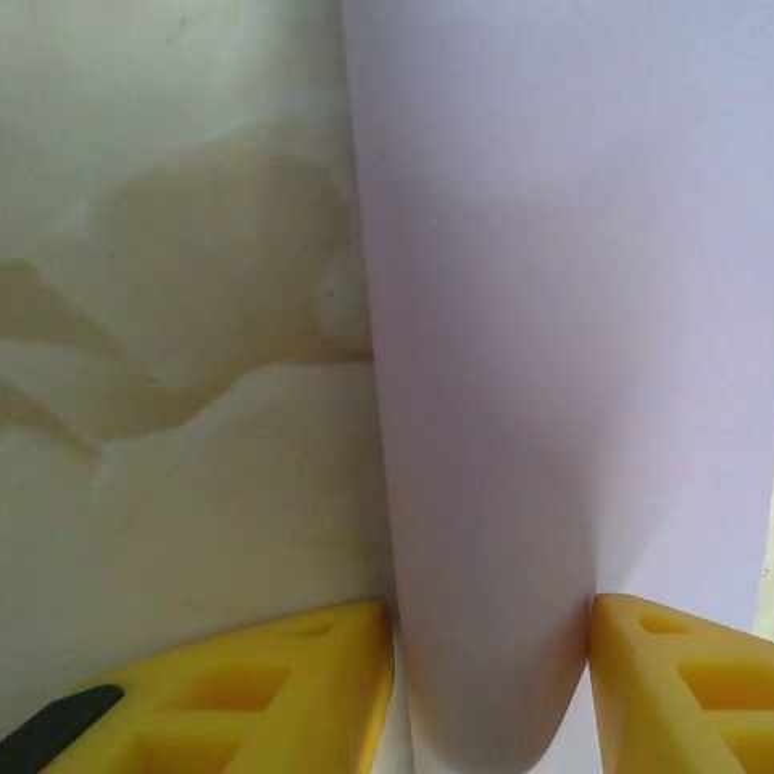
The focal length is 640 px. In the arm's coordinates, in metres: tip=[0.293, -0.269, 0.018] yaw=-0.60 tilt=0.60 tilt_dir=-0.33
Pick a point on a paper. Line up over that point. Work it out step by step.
Paper: at (587, 173)
Where the gripper would land: (483, 624)
Error right in the image: about 0.014 m
Error up in the image: about 0.063 m
Image right, in the arm's axes = (cos(yaw), sin(yaw)) = (cos(-0.60), sin(-0.60)) = (0.825, -0.565)
Image up, in the arm's axes = (-sin(yaw), cos(yaw)) = (0.565, 0.825)
Move = error right * image right + error up * image up = 0.014 * (0.825, -0.565) + 0.063 * (0.565, 0.825) = (0.047, 0.044) m
Goal = tip + move = (0.293, -0.269) + (0.047, 0.044) = (0.340, -0.225) m
Length of the move = sqrt(0.047^2 + 0.044^2) = 0.064 m
Lined up before moving (within 0.02 m)? 0.064 >= 0.02, so no
